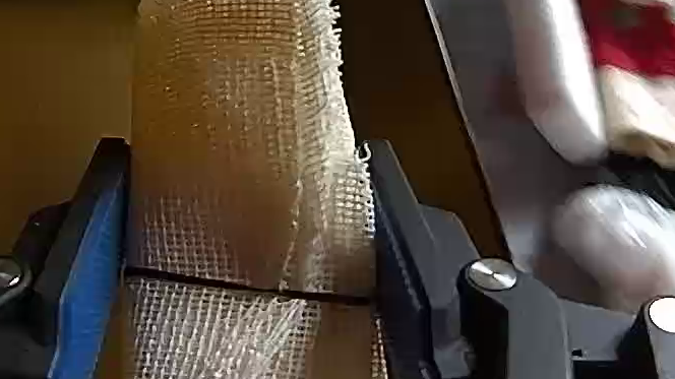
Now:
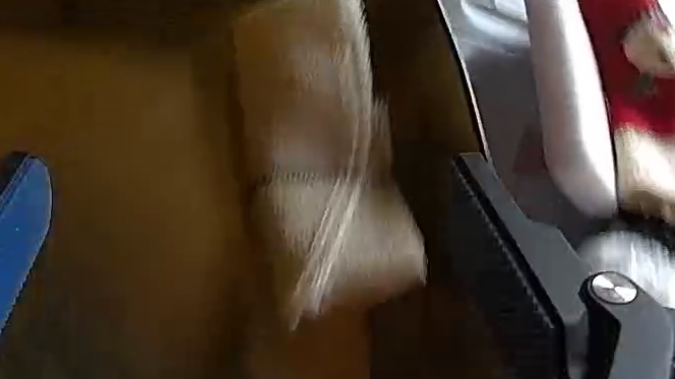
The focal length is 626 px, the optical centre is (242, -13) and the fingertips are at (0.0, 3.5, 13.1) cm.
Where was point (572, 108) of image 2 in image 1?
[550, 42]
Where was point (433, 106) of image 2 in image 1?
[394, 44]
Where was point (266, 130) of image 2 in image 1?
[209, 86]
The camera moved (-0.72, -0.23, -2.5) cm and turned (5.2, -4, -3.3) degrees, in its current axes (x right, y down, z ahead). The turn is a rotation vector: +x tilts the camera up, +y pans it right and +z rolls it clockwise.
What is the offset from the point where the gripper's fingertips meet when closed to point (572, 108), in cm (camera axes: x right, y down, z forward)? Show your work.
Match in image 1: (550, 42)
Lens distortion: too large to triangulate
Depth by eye: about 20.0 cm
Right of the camera: about 11.9 cm
Down from the camera: about 4.4 cm
From the fingertips = (right, down, depth) - fingertips = (11.9, 4.4, 20.0) - (0.0, 3.5, 13.1) = (11.9, 0.9, 6.9) cm
Would the fingertips close on that exact spot? no
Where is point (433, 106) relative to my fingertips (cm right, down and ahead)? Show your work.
Match in image 1: (394, 44)
Lens distortion: too large to triangulate
Depth by eye: about 18.8 cm
Right of the camera: about 6.0 cm
Down from the camera: about 3.7 cm
From the fingertips = (right, down, depth) - fingertips = (6.0, 3.7, 18.8) - (0.0, 3.5, 13.1) = (6.0, 0.2, 5.7) cm
Would the fingertips close on that exact spot? no
